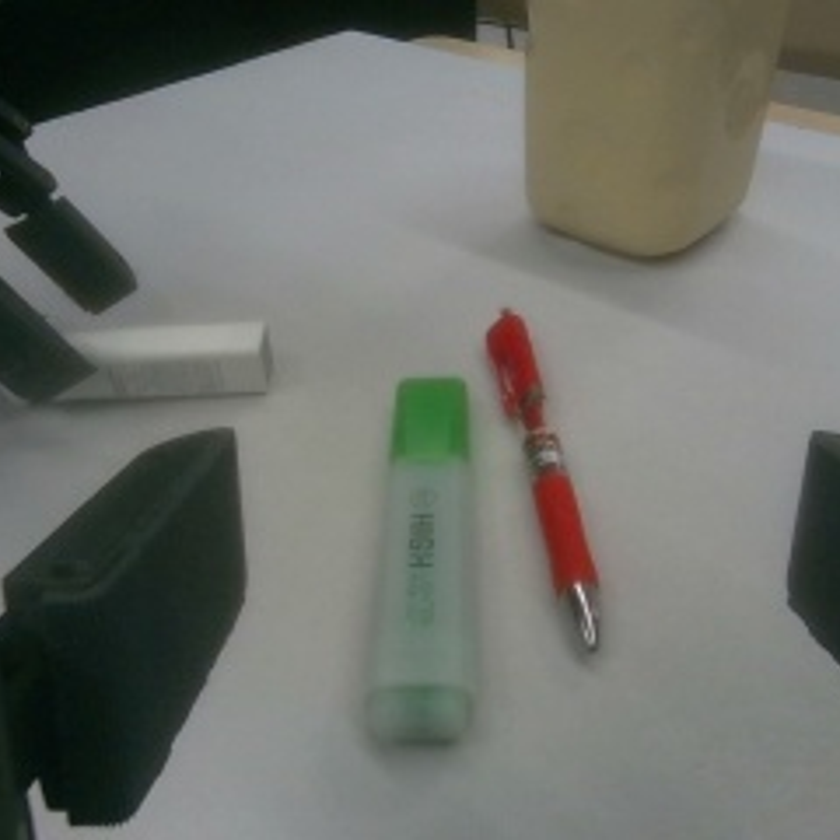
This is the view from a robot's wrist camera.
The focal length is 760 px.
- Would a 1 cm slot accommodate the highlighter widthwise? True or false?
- False
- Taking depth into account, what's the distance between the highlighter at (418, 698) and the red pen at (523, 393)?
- 11.4 cm
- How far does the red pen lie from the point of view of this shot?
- 24.9 cm
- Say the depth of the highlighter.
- 16.4 cm
